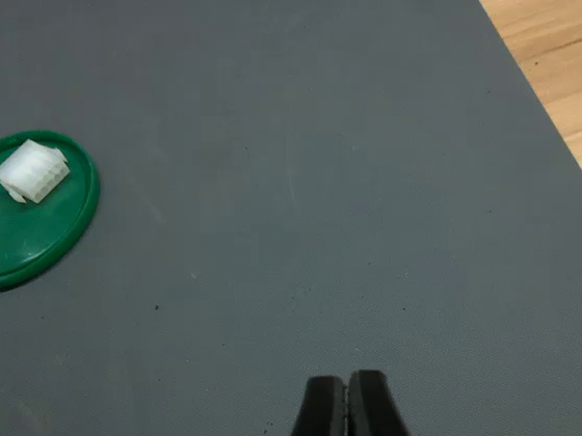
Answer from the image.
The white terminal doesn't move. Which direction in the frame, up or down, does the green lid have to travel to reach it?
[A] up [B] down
A
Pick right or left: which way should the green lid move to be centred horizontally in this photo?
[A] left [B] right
B
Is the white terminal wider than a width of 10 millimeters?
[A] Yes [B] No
A
